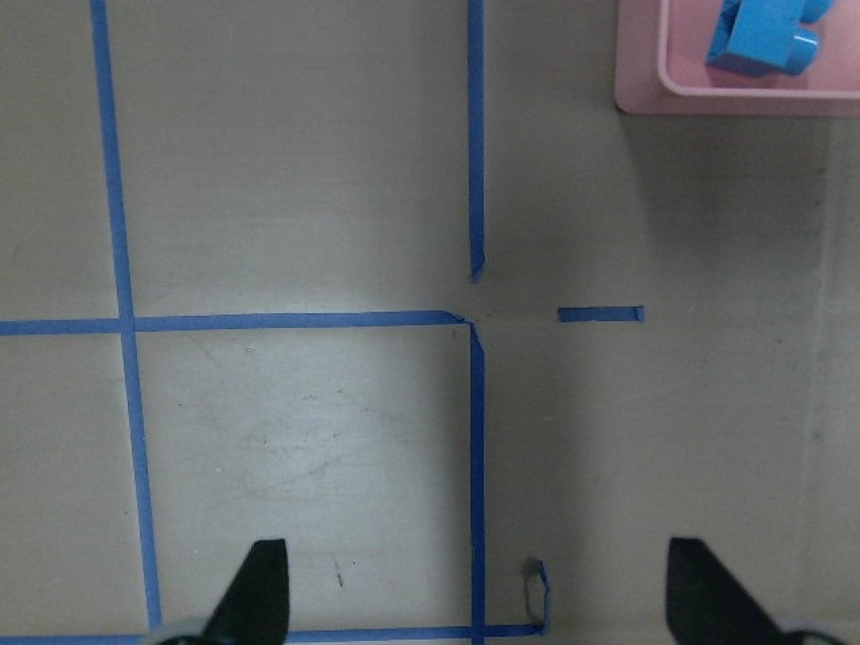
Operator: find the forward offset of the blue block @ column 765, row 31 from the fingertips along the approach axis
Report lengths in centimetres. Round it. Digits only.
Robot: 24
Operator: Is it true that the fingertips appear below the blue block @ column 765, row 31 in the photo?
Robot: Yes
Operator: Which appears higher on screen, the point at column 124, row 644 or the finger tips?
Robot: The finger tips
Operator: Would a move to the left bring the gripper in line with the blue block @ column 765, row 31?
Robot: No
